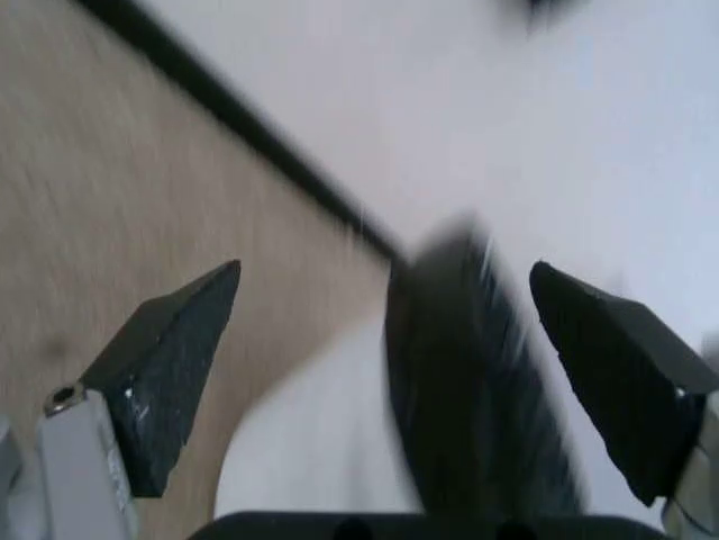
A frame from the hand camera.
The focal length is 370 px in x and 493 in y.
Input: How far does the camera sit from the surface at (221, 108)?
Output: About 52.6 cm
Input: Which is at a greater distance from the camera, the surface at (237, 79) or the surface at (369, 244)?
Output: The surface at (369, 244)
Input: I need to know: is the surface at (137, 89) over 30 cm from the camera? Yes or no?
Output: Yes
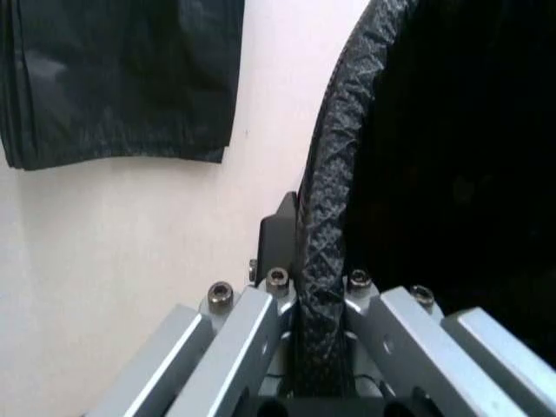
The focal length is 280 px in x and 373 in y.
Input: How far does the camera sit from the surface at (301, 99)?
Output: About 61.5 cm
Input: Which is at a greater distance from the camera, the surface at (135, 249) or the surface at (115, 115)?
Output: The surface at (135, 249)
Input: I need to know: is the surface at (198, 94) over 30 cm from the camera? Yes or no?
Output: Yes
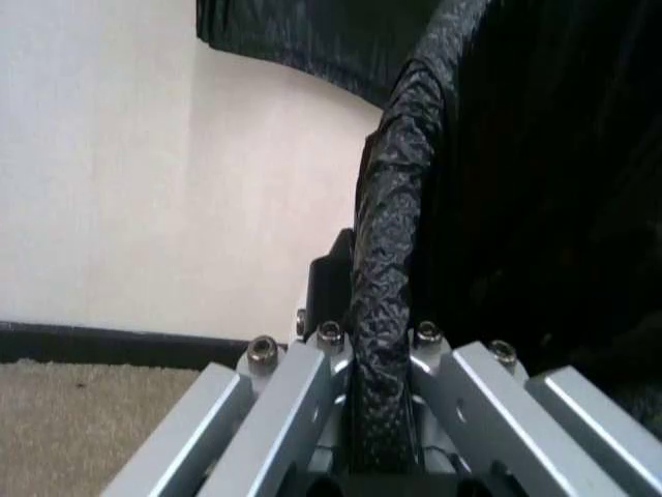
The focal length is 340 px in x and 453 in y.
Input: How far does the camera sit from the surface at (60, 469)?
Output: About 40.4 cm
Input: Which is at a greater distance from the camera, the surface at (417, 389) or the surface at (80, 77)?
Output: The surface at (80, 77)
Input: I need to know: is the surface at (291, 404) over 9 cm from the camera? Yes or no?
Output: No
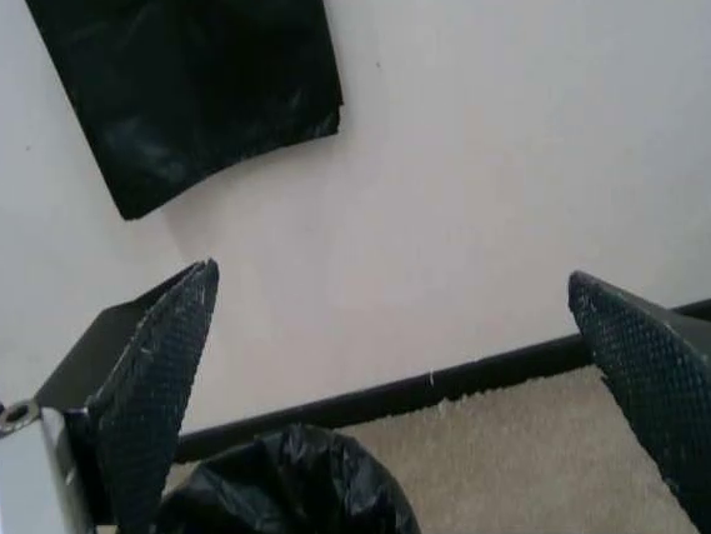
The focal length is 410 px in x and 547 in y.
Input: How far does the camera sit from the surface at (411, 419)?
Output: About 72.3 cm
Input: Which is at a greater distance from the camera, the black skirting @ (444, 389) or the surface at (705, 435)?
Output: The black skirting @ (444, 389)
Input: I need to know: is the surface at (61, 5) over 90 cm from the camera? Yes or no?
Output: No
